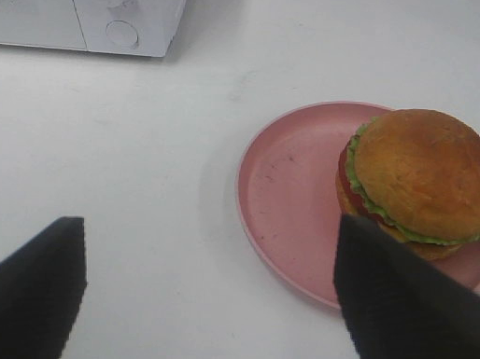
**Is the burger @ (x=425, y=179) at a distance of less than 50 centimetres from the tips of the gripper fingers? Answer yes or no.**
yes

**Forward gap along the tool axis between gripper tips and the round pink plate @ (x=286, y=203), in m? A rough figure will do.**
0.26 metres

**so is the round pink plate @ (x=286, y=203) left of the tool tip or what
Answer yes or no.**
no

